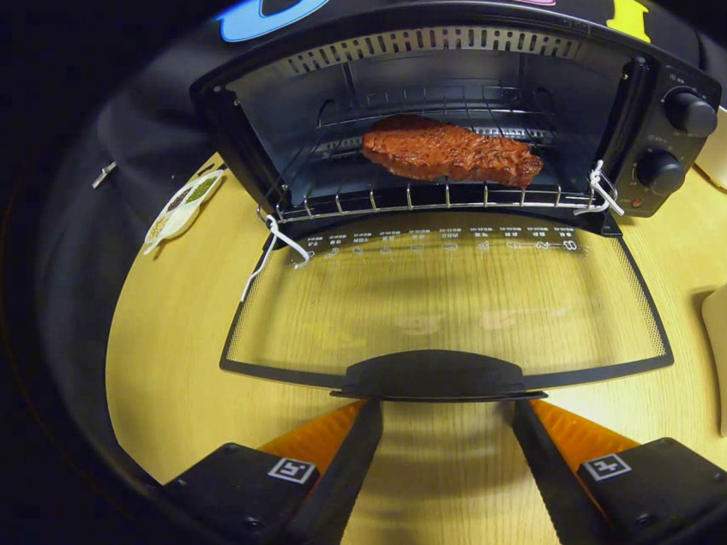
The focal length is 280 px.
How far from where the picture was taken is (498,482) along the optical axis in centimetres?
9.8

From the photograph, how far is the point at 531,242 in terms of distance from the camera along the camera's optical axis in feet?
0.57

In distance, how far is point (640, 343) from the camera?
0.11 metres

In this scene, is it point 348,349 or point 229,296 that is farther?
point 229,296

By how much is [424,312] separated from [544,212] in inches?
4.90

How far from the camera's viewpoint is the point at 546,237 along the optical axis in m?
0.17

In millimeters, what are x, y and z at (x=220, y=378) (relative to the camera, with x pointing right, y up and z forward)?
(-127, -94, 199)

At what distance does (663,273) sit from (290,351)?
0.30m

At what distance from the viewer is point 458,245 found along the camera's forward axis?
194mm

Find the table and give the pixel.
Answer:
[163, 347]

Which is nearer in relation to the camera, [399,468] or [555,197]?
[399,468]

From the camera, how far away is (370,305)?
19.1 centimetres

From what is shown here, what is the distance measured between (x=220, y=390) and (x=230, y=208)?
26.4 centimetres

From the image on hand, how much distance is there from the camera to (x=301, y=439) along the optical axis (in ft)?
0.33

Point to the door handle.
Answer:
(437,374)

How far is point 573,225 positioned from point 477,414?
0.17 metres

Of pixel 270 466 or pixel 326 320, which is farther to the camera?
pixel 326 320

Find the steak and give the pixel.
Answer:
(450, 152)

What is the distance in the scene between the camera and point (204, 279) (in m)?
0.28

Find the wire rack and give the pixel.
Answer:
(437,197)

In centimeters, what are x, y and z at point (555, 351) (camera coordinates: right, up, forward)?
(10.9, -5.4, 12.9)
